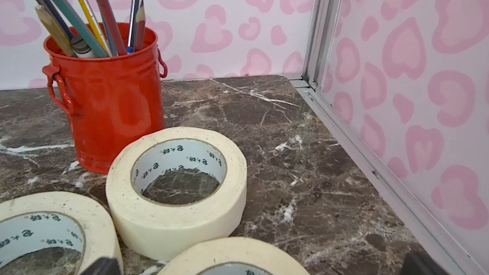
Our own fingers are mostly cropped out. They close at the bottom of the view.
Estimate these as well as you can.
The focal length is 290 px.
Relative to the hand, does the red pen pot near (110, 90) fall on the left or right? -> Left
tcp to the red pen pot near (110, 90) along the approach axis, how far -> Roughly 16.1cm
